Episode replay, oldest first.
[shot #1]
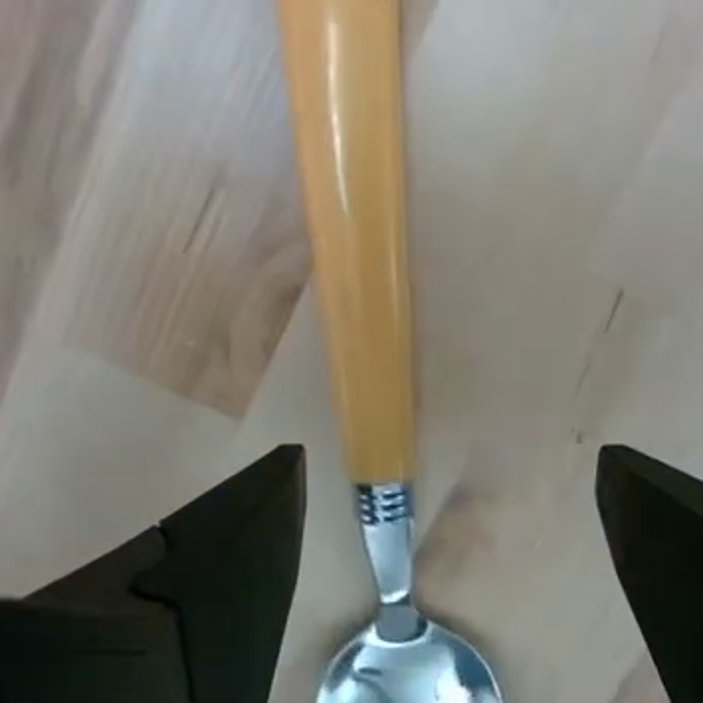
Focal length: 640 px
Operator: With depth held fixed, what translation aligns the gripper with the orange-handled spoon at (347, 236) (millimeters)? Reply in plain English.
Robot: The in-plane displacement between the gripper axis and the orange-handled spoon at (347, 236) amounts to 18 mm left and 38 mm up.
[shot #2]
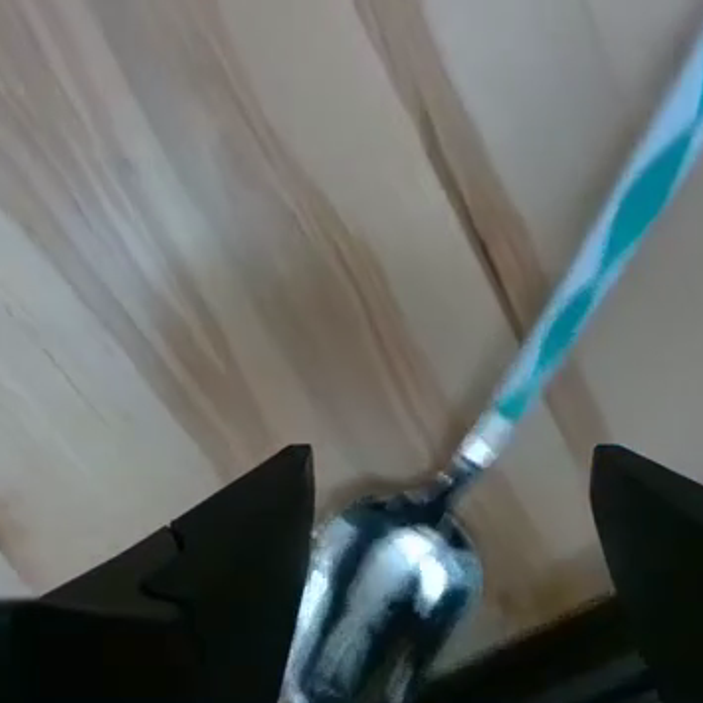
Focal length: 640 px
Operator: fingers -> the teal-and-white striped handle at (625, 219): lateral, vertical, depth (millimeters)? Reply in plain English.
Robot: For the tool tip to get to the teal-and-white striped handle at (625, 219), move it 40 mm right, 37 mm up and 46 mm forward.
